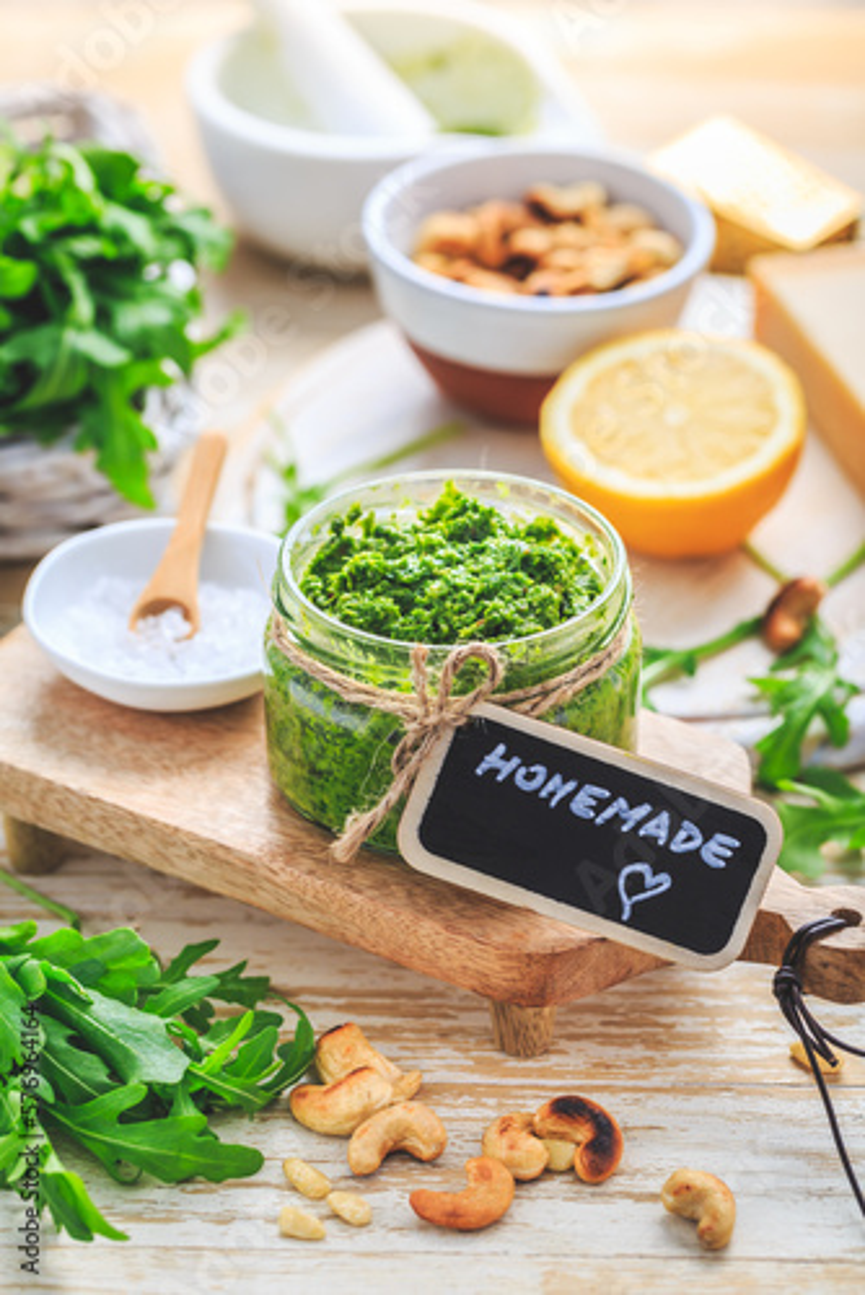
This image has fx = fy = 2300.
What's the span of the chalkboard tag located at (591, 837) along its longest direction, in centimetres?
7.3cm
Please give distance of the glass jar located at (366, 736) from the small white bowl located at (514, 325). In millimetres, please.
220mm
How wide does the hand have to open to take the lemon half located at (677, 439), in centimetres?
7.2cm
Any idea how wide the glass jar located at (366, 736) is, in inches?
3.3in
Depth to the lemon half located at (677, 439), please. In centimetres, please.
63.6cm
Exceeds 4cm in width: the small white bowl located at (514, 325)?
Yes
